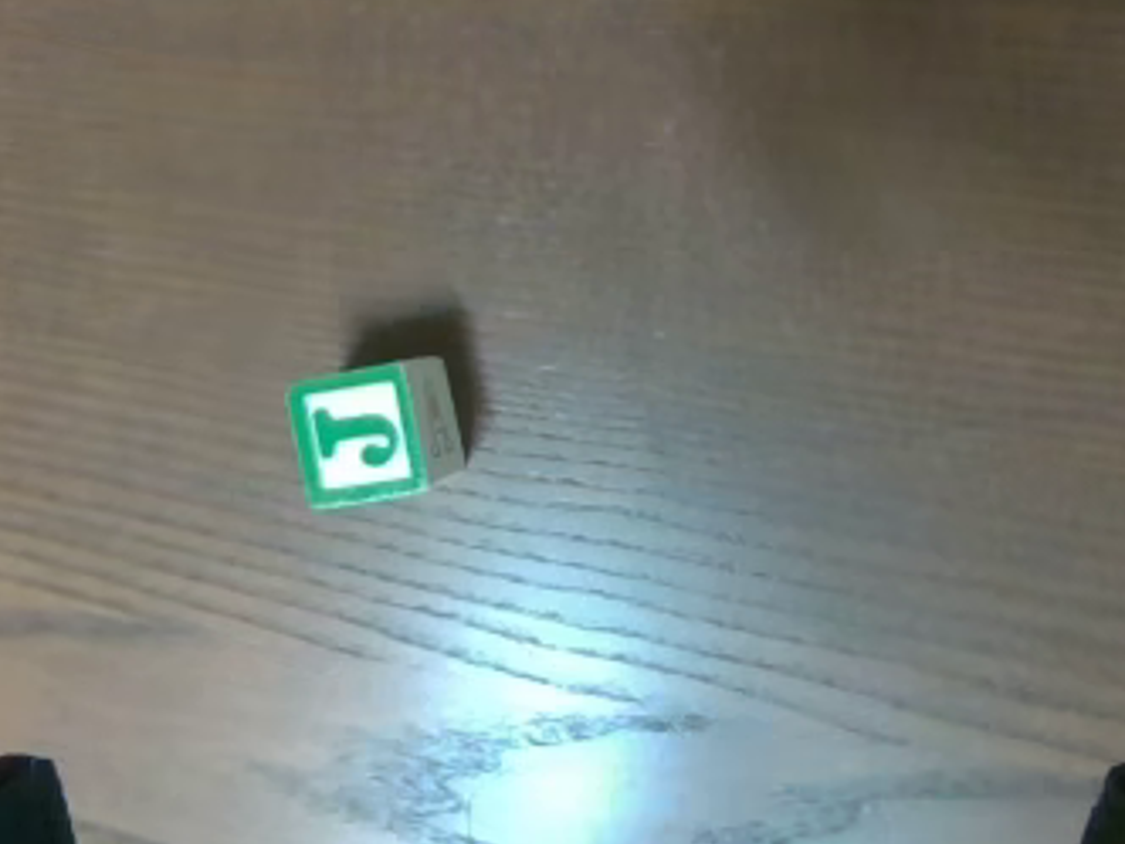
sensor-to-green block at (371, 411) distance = 25cm
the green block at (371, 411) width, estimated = 4cm
